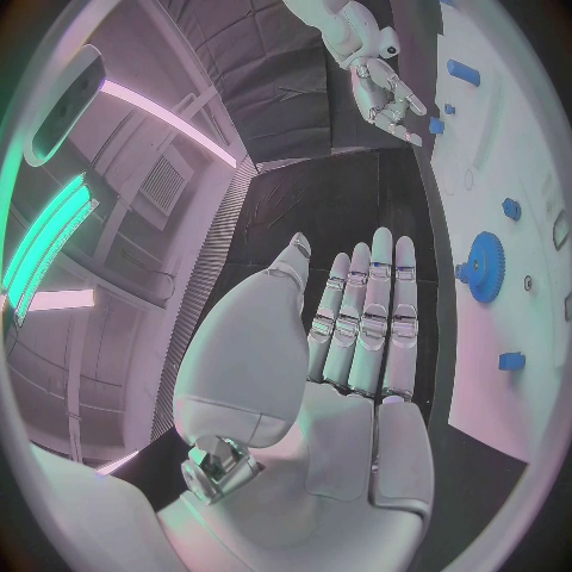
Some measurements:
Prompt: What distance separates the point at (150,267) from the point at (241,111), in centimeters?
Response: Approximately 189.0 centimetres

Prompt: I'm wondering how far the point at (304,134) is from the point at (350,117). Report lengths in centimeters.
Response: Approximately 36.0 centimetres

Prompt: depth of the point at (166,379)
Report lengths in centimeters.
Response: Approximately 128.7 centimetres

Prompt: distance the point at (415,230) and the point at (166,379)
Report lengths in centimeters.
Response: Approximately 224.4 centimetres

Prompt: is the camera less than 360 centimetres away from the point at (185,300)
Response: Yes

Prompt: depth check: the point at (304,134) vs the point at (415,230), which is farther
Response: The point at (304,134)

